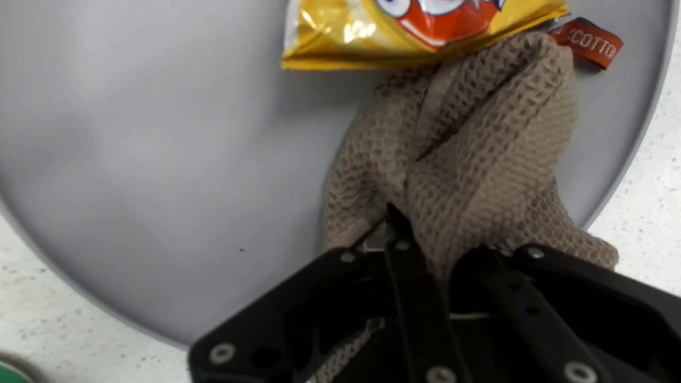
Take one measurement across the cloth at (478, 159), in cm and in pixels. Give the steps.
Actual size ≈ 8.3 cm
Opposite edges: (330, 175), (562, 151)
Size in pixels = √((562 - 330)² + (175 - 151)²) = 233 px
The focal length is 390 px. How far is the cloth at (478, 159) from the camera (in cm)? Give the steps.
Distance = focal length × actual size / size in pixels = 390 × 8.3 / 233 = 13.9 cm
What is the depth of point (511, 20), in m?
0.127
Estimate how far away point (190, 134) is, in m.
0.152
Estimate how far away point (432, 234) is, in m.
0.121
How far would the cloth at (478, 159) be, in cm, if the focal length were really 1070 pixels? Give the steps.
Distance = focal length × actual size / size in pixels = 1070 × 8.3 / 233 = 38.1 cm
